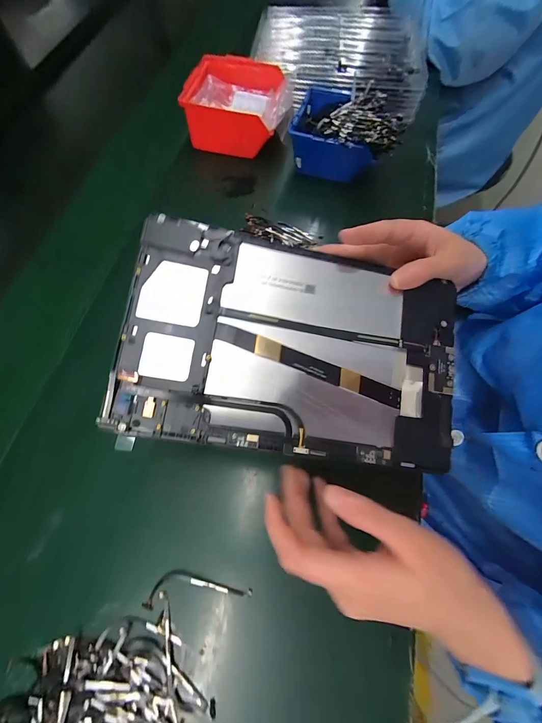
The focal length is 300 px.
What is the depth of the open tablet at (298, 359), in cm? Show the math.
Edge pixels: (117, 343), (453, 343)
Physical size ≈ 24.3 cm
Apparent size = 453 − 117 = 336 px
Distance from the camera = focal length × physical size ÷ apparent size = 300 × 24.3 ÷ 336 = 21.7 cm
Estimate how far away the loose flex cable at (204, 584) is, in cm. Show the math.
Edge pixels: (141, 604), (251, 588)
Physical size ≈ 9.2 cm
Apparent size = √((251 − 141)² + (604 − 588)²) = 111 px
Distance from the camera = focal length × physical size ÷ apparent size = 300 × 9.2 ÷ 111 = 24.9 cm
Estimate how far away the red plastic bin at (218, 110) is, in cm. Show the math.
Edge pixels: (178, 103), (278, 103)
Physical size ≈ 15.4 cm
Apparent size = 278 − 178 = 100 px
Distance from the camera = focal length × physical size ÷ apparent size = 300 × 15.4 ÷ 100 = 46.2 cm
